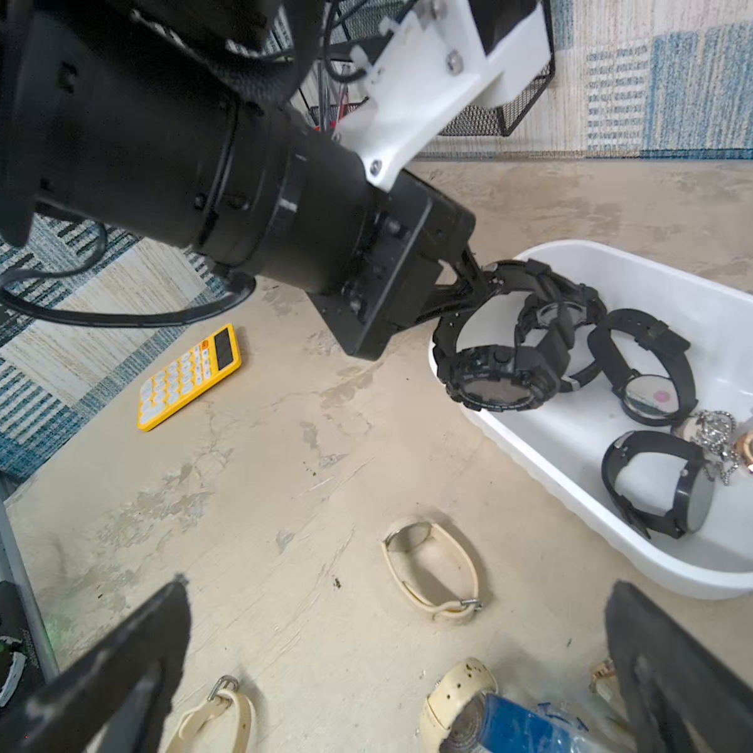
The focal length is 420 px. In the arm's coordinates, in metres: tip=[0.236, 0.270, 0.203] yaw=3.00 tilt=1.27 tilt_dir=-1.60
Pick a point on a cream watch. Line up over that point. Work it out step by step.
Cream watch: at (455, 703)
Spot straight below the gripper: (499, 714)
Error right in the image ≈ -0.023 m
Error up in the image ≈ 0.007 m
Image right, in the arm's axes = (cos(yaw), sin(yaw)) = (cos(3.00), sin(3.00)) = (-0.990, 0.141)
Image up, in the arm's axes = (-sin(yaw), cos(yaw)) = (-0.141, -0.990)
Move = error right × image right + error up × image up = -0.023 × (-0.990, 0.141) + 0.007 × (-0.141, -0.990) = (0.022, -0.010) m
Target = tip + move = (0.236, 0.270) + (0.022, -0.010) = (0.258, 0.260) m
Length of the move = √(0.022² + (-0.010)²) = 0.024 m
Already lined up (within 0.02 m)? 0.024 ≥ 0.02, so no
